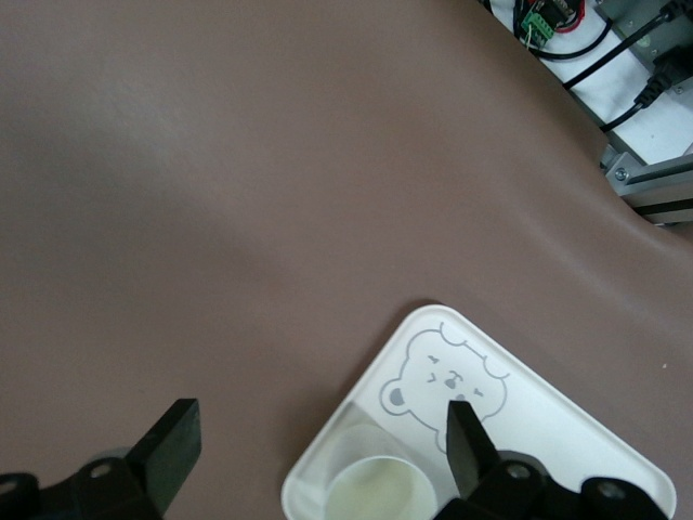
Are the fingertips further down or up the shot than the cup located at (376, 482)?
In the shot, the fingertips appear further up.
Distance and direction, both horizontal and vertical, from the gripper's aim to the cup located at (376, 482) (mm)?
Approximately 32 mm to the right and 136 mm down.
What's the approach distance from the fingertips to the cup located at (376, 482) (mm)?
Roughly 175 mm ahead of the tips.
